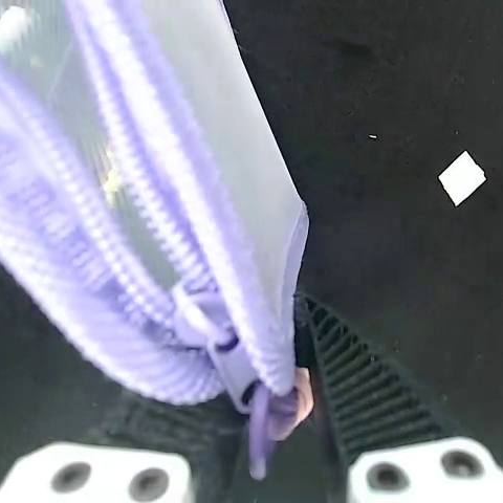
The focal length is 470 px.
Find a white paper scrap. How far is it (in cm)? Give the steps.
Location: (462, 176)
Opposite edges: (445, 192), (477, 163)
Span in pixels = √((477 - 445)² + (192 - 163)²) = 43 px
Actual span ≈ 2.5 cm
Distance from the camera = focal length · actual span / span in pixels = 470 · 2.5 / 43 = 27.3 cm
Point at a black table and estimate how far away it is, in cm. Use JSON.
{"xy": [484, 85], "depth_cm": 27.2}
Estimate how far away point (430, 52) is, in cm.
26.5
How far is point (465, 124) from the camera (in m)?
0.275
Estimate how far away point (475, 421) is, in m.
0.303
